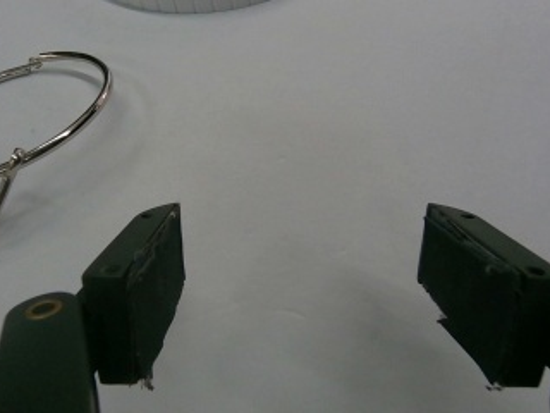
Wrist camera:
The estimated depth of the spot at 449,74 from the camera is 0.177 m.
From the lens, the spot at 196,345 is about 0.116 m away.
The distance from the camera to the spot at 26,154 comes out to 0.126 m.
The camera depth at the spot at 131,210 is 0.141 m.
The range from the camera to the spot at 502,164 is 0.151 m.
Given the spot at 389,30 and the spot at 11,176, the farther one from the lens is the spot at 389,30.
